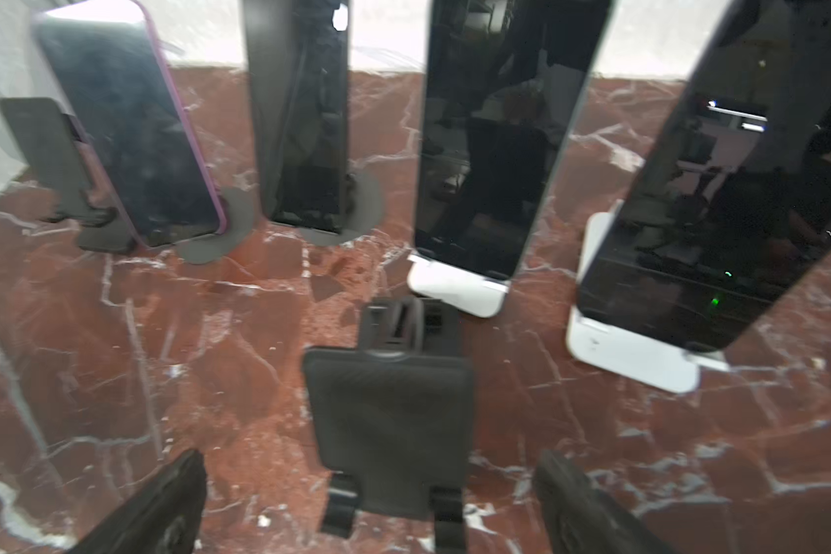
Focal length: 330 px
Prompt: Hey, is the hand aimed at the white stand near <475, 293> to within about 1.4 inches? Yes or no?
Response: no

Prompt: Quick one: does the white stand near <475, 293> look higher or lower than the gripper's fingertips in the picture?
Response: higher

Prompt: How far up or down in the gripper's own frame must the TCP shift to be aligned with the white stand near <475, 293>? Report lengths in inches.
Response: down 1.1 inches

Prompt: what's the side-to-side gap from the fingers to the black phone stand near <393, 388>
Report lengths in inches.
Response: right 0.4 inches

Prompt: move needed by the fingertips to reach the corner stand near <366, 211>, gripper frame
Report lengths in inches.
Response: left 0.1 inches, up 0.1 inches, forward 8.9 inches

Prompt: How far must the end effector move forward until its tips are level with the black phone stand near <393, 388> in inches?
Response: 1.4 inches

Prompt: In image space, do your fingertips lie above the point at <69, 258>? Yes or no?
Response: no

